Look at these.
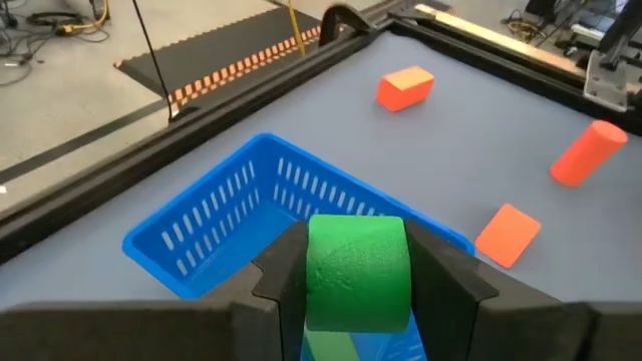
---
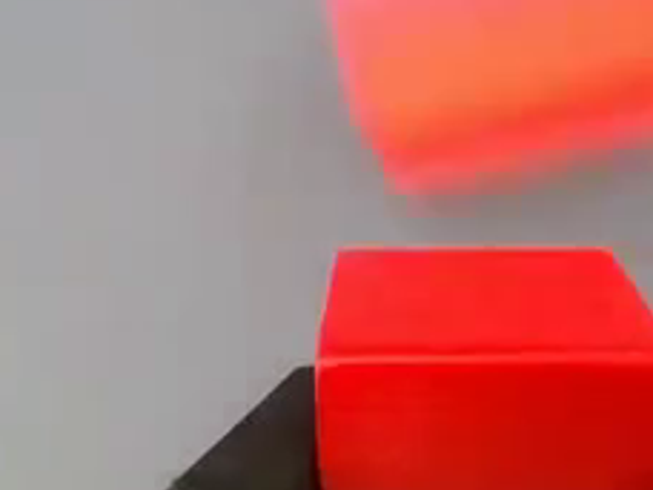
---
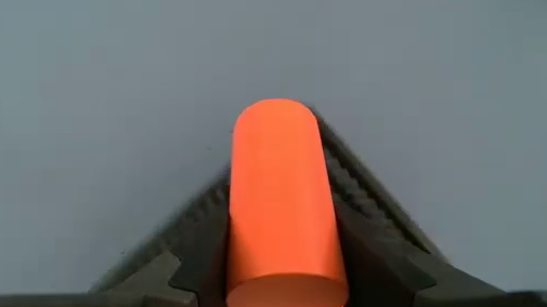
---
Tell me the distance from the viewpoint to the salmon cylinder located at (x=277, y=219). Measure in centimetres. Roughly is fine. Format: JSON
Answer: {"value_cm": 9}
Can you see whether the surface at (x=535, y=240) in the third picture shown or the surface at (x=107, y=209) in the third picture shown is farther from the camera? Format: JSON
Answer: {"value": "surface at (x=535, y=240) in the third picture shown"}
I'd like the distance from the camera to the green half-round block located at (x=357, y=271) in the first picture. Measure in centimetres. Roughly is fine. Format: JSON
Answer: {"value_cm": 9}
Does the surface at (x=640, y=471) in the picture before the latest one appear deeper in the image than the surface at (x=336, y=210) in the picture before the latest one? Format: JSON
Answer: {"value": false}
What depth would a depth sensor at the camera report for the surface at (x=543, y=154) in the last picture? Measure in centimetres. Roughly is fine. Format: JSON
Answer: {"value_cm": 26}
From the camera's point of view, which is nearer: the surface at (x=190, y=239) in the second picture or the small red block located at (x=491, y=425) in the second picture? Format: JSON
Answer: {"value": "small red block located at (x=491, y=425) in the second picture"}
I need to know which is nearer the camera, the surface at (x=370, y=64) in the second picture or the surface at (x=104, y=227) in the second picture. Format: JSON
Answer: {"value": "surface at (x=370, y=64) in the second picture"}
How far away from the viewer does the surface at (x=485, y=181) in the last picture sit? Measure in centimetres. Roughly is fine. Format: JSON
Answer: {"value_cm": 25}
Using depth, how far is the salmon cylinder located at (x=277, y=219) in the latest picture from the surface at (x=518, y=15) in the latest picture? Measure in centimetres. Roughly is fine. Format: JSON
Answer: {"value_cm": 27}
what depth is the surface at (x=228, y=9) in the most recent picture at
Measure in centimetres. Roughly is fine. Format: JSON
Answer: {"value_cm": 22}
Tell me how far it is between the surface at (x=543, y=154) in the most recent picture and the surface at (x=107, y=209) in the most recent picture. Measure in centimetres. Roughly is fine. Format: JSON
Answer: {"value_cm": 29}
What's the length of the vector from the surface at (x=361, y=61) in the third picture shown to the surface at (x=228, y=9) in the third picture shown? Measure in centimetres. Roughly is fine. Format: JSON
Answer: {"value_cm": 9}
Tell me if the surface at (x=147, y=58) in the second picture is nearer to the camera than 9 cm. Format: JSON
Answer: {"value": false}
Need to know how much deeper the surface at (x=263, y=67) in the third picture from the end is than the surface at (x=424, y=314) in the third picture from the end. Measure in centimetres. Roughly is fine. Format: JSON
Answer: {"value_cm": 196}
